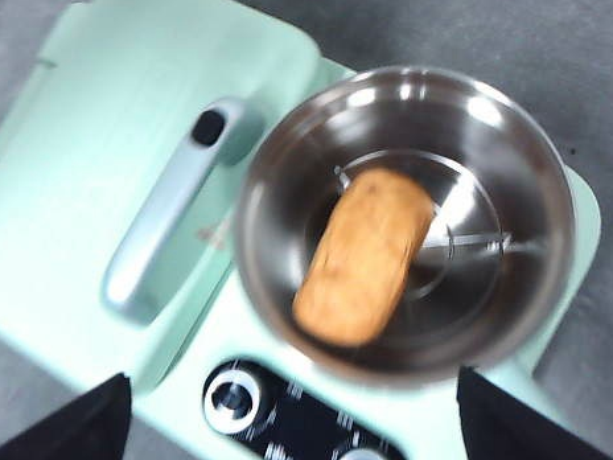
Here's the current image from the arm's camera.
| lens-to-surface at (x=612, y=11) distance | 415 millimeters |
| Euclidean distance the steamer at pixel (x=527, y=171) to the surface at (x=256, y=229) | 122 millimeters |
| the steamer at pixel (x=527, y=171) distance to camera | 261 millimeters |
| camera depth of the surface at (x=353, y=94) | 275 millimeters |
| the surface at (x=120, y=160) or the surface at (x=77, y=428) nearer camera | the surface at (x=77, y=428) |
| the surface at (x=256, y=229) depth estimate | 279 millimeters |
